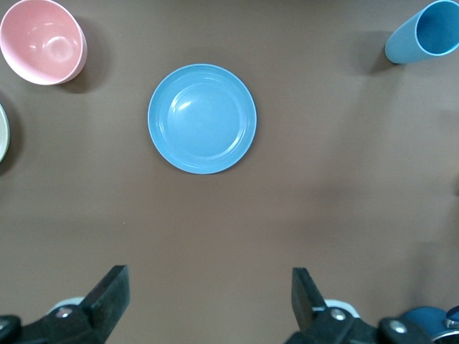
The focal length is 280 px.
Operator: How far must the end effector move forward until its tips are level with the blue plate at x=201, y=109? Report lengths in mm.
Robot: Around 377 millimeters to go.
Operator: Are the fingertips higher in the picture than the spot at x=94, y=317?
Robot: Yes.
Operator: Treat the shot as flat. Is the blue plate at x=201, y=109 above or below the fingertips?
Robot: In the shot, the blue plate at x=201, y=109 is above the fingertips.
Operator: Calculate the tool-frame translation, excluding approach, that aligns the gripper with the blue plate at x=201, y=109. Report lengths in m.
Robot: The alignment correction needed for the blue plate at x=201, y=109 in the gripper frame is 0.041 meters to the left and 0.137 meters up.
